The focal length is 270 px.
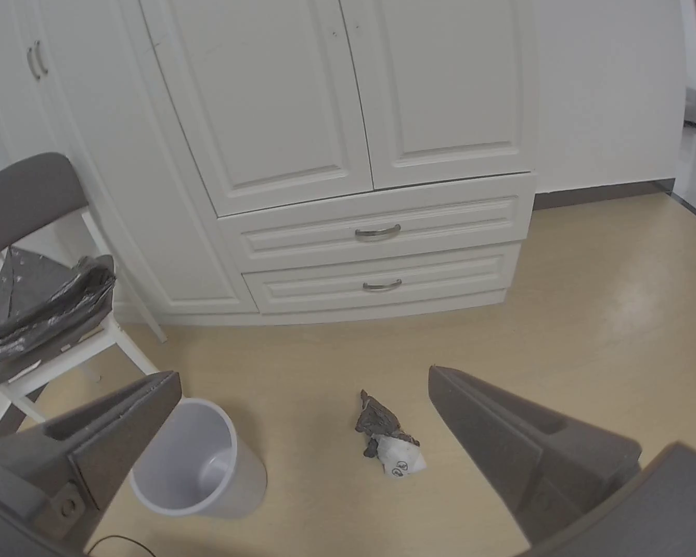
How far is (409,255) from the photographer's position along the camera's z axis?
709 mm

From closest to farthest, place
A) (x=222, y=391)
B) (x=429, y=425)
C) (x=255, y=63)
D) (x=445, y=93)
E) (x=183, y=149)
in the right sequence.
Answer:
(x=255, y=63) → (x=445, y=93) → (x=183, y=149) → (x=429, y=425) → (x=222, y=391)

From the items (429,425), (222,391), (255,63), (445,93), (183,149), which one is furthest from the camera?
(222,391)

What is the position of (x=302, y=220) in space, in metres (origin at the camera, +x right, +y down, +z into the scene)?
(-0.107, -0.138, 0.631)

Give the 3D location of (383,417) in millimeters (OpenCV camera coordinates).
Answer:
(82, 297, 562)

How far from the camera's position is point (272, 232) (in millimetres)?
652

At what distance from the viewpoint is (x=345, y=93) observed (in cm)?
45.4

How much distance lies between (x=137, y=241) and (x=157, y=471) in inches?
25.50

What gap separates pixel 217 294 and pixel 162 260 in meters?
0.211

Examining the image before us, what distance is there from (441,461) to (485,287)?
1.602 feet

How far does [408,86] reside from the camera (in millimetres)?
449

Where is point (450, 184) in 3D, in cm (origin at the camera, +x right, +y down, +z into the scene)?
(23.6, -20.2, 57.6)

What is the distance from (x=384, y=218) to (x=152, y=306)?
0.908 meters

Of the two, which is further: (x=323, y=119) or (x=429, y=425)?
(x=429, y=425)

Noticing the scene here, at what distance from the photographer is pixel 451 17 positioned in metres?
0.357

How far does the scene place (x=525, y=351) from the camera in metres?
0.719

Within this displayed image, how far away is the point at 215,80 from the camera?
0.414 meters

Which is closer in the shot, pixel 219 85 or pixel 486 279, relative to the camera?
pixel 219 85

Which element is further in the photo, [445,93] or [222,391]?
[222,391]

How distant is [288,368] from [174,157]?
0.665 metres

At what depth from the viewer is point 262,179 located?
56.8 cm

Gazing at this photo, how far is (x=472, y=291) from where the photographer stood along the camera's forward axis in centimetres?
80.4

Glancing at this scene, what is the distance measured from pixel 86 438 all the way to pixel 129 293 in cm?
96.8
